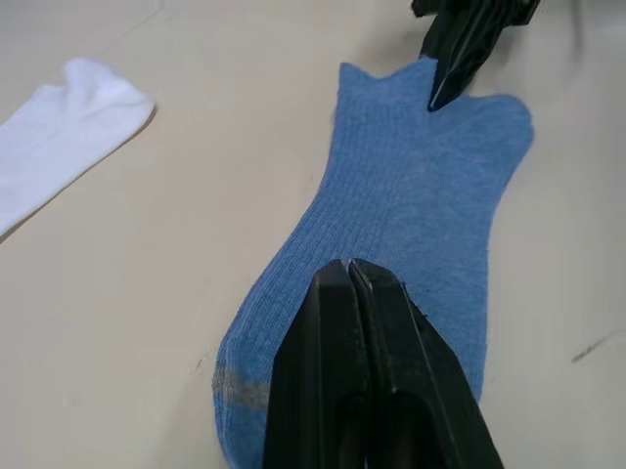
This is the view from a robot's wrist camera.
the surface at column 438, row 255 distance from the surface at column 21, row 245 - 195 millimetres
the surface at column 131, row 450 distance from the surface at column 418, row 362 - 107 millimetres
the surface at column 205, row 262 distance from the surface at column 486, row 258 - 112 millimetres
distance from camera to the surface at column 418, row 362 - 61 millimetres
range to the surface at column 357, row 346 - 63 millimetres
farther one between the surface at column 205, row 262 and the surface at column 131, row 450 - the surface at column 205, row 262
